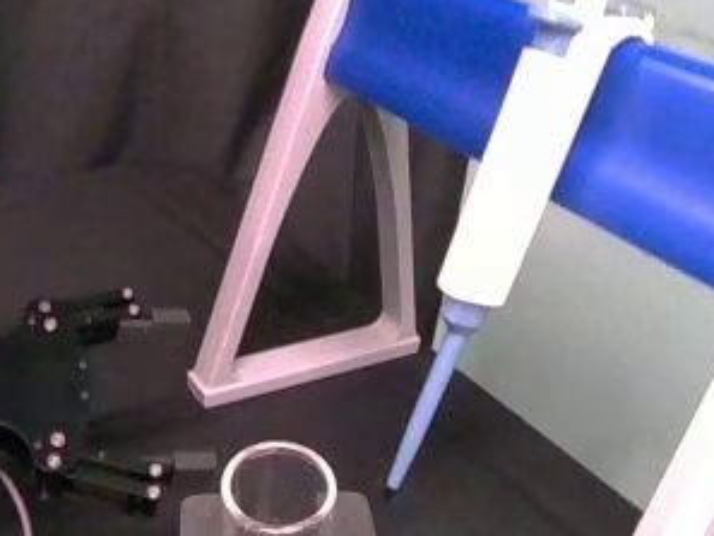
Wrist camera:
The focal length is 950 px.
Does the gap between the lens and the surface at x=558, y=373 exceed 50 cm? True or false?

true

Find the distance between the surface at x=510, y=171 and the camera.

Maybe 38.0 cm.

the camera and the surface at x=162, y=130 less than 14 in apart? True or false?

false

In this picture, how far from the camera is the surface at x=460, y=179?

Depth: 95.3 cm.

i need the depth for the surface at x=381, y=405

60.8 cm or so.

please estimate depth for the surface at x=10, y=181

That's 81.1 cm.

